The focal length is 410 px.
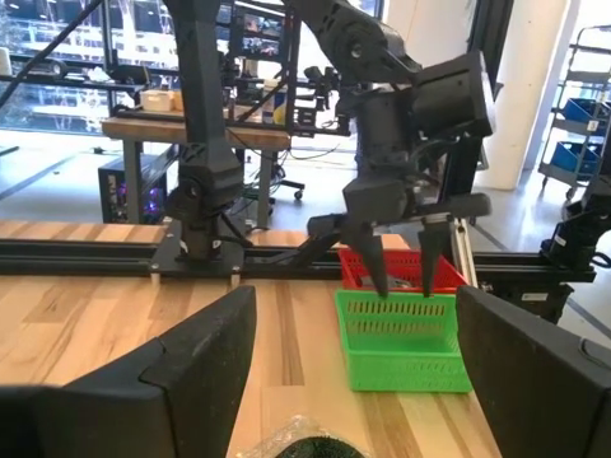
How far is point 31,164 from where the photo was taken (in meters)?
3.858

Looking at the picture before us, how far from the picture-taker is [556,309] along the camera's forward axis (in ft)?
2.174

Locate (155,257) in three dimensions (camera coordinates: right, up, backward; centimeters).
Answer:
(-21.0, -4.1, -58.9)

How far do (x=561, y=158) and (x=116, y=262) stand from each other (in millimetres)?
4393

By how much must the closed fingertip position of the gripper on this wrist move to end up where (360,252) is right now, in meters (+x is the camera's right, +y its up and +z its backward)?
(0.042, -0.004, -0.315)

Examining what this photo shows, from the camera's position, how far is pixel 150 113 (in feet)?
6.299

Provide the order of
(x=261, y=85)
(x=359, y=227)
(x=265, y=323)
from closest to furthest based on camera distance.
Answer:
(x=359, y=227) → (x=265, y=323) → (x=261, y=85)

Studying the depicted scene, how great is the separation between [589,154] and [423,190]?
167.34 inches

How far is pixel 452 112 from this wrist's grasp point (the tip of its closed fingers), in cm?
30.8

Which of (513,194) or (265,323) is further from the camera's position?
(513,194)

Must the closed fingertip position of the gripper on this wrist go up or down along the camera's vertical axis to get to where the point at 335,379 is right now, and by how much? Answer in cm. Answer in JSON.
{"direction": "down", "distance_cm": 13.4}

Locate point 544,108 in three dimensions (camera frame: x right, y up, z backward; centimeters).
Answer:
(235.9, 118.9, -395.5)

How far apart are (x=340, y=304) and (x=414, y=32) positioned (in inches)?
132.41

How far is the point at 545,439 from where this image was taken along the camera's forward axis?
6.8 centimetres

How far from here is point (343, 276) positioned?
0.572 m

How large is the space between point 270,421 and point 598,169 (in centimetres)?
60.9

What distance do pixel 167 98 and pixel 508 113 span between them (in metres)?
3.149

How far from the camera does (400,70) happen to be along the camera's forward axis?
0.372 meters

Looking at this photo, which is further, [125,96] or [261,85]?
[125,96]

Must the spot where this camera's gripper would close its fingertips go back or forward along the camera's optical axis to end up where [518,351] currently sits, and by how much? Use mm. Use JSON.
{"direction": "back", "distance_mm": 33}

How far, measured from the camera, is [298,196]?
340.4cm

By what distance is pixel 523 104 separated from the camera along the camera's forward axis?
12.282ft

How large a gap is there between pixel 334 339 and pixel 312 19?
0.345 m

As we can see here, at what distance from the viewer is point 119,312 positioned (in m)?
0.504

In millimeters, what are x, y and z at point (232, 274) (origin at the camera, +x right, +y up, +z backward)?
(-100, -63, -576)

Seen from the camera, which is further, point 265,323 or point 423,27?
point 423,27

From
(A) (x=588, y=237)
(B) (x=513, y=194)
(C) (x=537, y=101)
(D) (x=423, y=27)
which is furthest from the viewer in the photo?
(B) (x=513, y=194)
